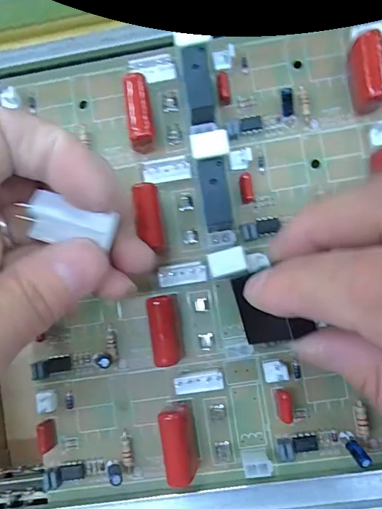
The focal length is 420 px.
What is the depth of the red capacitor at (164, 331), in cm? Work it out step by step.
Endpoints: (159, 295), (169, 367)
True span ~ 2.9 cm
Span in the image = sqrt((169 - 159)**2 + (367 - 295)**2) = 73 px
Depth = focal length * true span / span in the image = 420 * 2.9 / 73 = 16.7 cm
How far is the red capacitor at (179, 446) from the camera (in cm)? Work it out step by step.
Endpoints: (173, 404), (185, 487)
True span ~ 3.4 cm
Span in the image = sqrt((185 - 173)**2 + (487 - 404)**2) = 84 px
Depth = focal length * true span / span in the image = 420 * 3.4 / 84 = 17.0 cm
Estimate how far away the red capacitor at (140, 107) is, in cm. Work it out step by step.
Endpoints: (133, 72), (144, 153)
True span ~ 3.5 cm
Span in the image = sqrt((144 - 133)**2 + (153 - 72)**2) = 82 px
Depth = focal length * true span / span in the image = 420 * 3.5 / 82 = 17.9 cm
